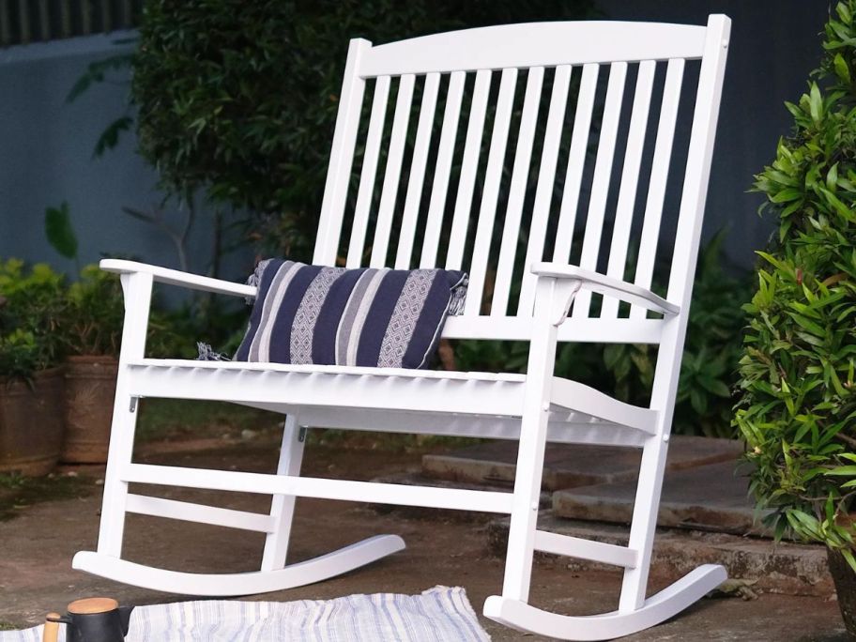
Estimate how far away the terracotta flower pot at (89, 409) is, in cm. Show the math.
Edge pixels: (91, 355), (88, 464)
True size ≈ 35.6 cm
Apparent size = sqrt((91 - 88)^2 + (464 - 355)^2) = 109 px
Focal length ≈ 1240 px
Distance = focal length * true size / apparent size = 1240 * 35.6 / 109 = 405.0 cm
